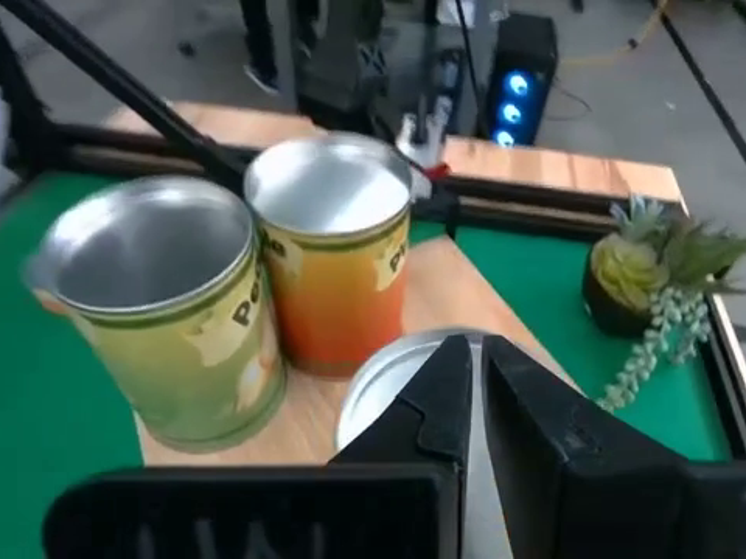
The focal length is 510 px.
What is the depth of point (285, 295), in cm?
21.2
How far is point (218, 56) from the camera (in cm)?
255.8
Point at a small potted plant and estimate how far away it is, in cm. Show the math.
Location: (659, 264)
Opposite edges: (583, 278), (710, 333)
Size in the image = √((710 - 583)² + (333 - 278)²) = 138 px
Actual size ≈ 11.6 cm
Distance from the camera = focal length · actual size / size in the image = 510 · 11.6 / 138 = 42.9 cm
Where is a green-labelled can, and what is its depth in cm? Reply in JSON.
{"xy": [145, 266], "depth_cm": 16.7}
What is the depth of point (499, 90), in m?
2.007
